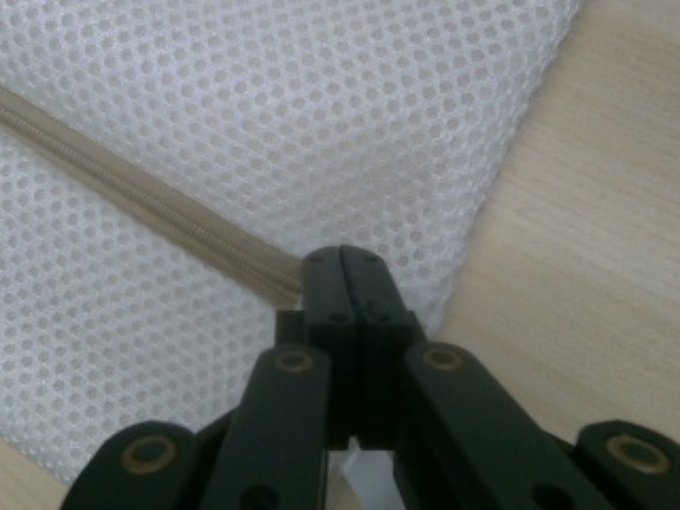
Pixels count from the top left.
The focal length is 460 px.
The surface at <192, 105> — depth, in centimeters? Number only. 12.1
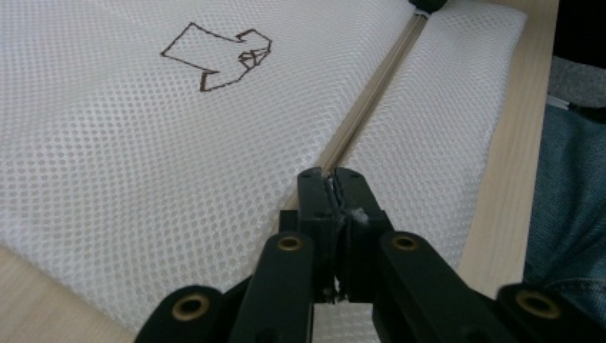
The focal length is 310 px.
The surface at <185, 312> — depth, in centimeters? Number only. 5.6
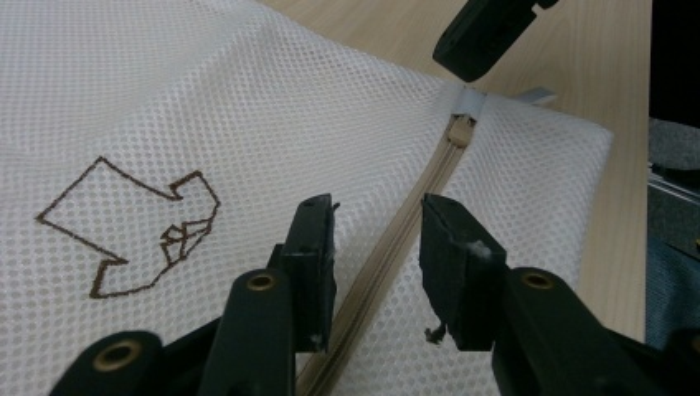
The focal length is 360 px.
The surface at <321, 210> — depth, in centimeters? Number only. 9.1
